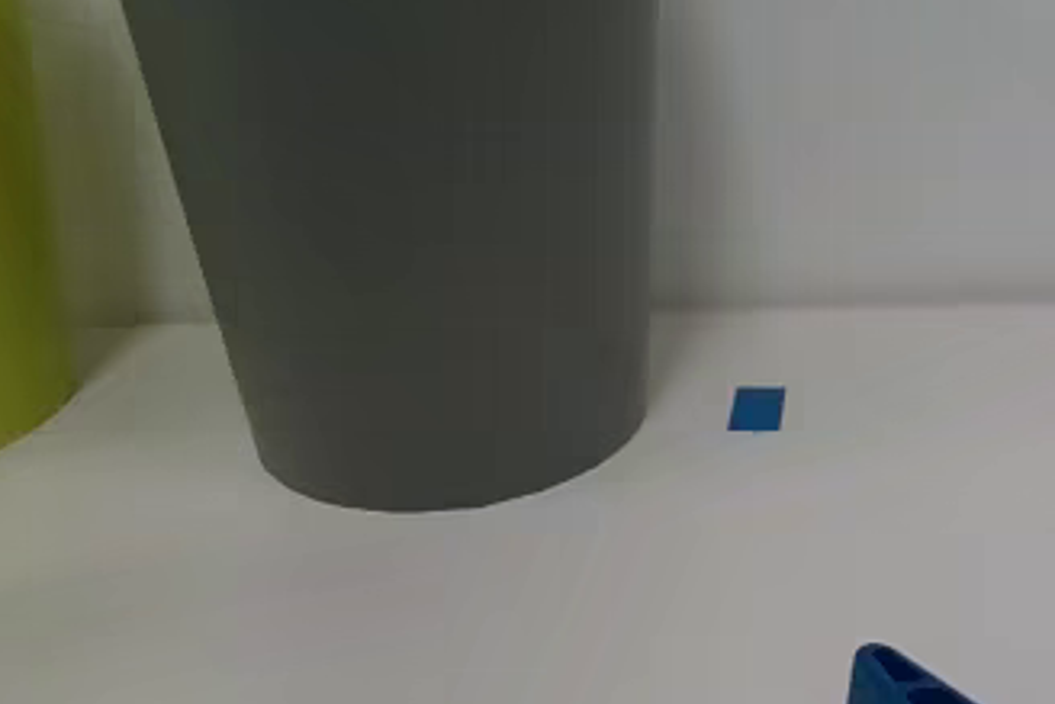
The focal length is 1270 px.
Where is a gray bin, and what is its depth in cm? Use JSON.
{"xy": [406, 130], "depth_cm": 38.4}
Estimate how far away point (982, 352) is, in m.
0.499
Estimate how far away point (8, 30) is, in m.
0.522
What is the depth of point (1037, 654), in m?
0.328
